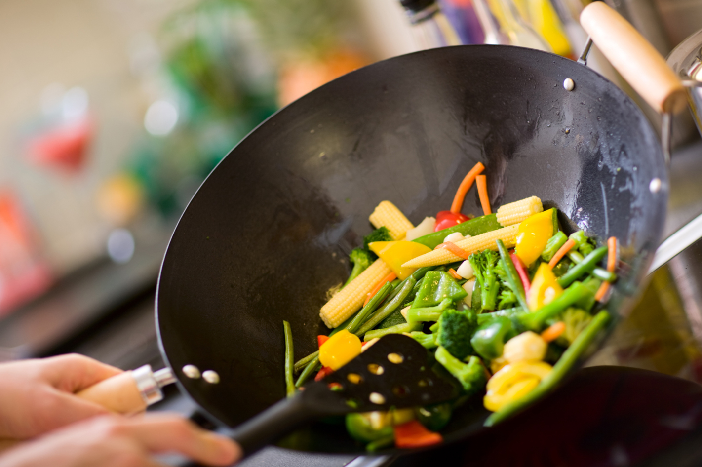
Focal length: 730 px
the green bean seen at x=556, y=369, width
0.8 cm
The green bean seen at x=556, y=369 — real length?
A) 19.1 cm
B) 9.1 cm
B)
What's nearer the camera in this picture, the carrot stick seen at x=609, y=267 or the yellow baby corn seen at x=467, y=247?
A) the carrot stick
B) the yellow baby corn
A)
